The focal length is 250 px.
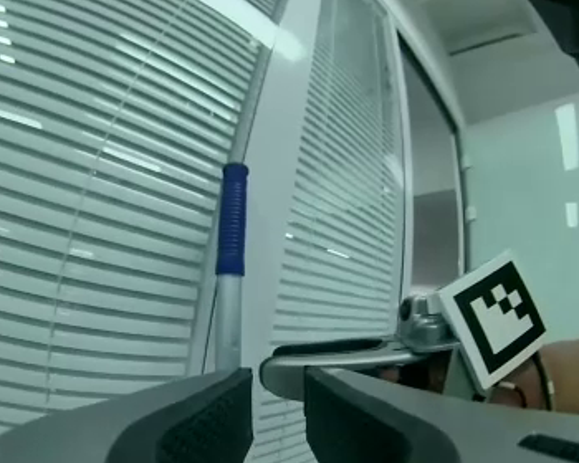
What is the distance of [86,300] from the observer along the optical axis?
201mm

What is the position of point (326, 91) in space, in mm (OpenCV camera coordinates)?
(82, -301, 499)

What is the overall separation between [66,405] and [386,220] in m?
0.66

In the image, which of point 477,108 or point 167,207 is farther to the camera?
point 477,108

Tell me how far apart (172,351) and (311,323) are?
0.22 meters

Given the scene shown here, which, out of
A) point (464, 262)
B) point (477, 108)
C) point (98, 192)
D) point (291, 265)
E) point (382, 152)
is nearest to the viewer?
point (98, 192)

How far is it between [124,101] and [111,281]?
21.0 centimetres

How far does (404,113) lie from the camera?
0.76m

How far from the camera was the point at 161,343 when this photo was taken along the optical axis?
24.3 cm

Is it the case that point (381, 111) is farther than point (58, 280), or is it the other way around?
point (381, 111)

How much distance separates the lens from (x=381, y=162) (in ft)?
2.00

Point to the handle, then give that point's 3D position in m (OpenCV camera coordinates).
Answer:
(230, 227), at (-0.060, -0.004, 0.250)

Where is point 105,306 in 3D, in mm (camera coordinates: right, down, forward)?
(-189, 76, 212)

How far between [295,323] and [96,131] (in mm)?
368

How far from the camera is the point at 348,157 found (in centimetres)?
51.4

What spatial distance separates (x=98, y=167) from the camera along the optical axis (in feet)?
0.73

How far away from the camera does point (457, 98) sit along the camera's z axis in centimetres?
164.8

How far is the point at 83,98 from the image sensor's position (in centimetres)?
21.3
